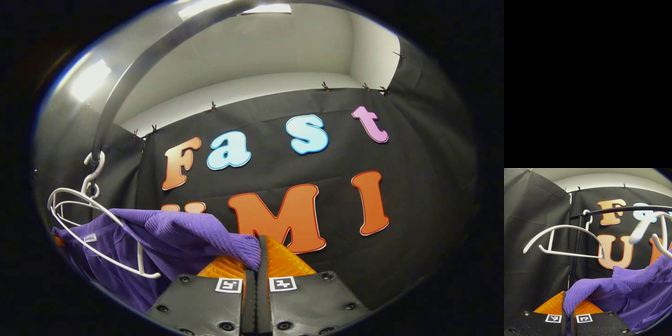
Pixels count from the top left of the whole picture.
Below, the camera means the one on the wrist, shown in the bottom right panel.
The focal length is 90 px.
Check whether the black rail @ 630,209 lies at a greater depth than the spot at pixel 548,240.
No

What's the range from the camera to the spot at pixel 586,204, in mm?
Somewhere near 782 mm.

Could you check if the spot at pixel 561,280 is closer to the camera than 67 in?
Yes

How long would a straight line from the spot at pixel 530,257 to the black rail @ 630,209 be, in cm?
Looks like 56.4 cm.

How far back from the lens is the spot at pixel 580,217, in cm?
Depth: 30.8 cm.

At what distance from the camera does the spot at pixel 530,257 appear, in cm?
About 45.1 cm from the camera.

